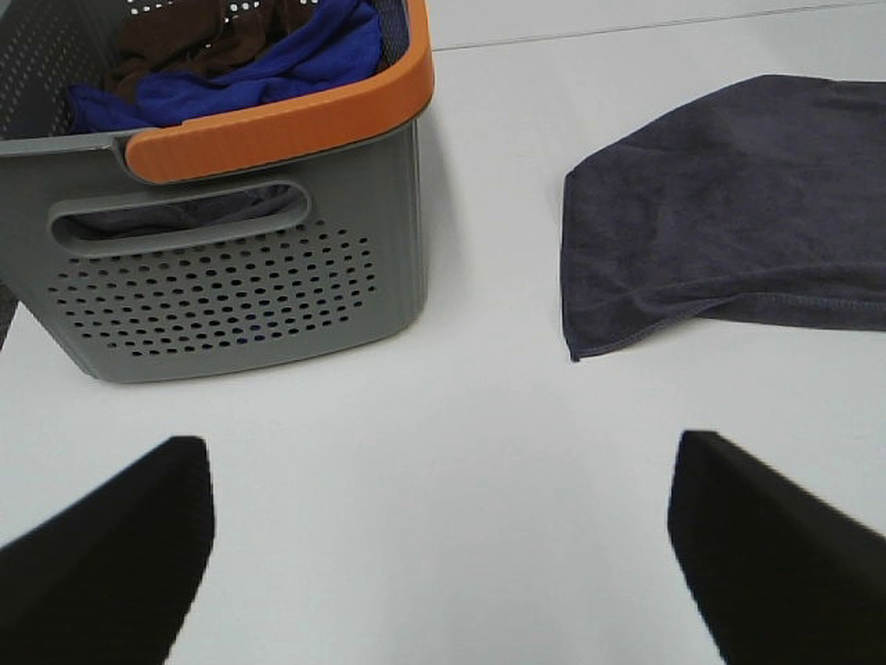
After going 100 mm forward, am I still short of the grey basket @ [319, 277]? Answer yes or no.
yes
Please say if the grey basket @ [319, 277] is on the left or right of the tool.
left
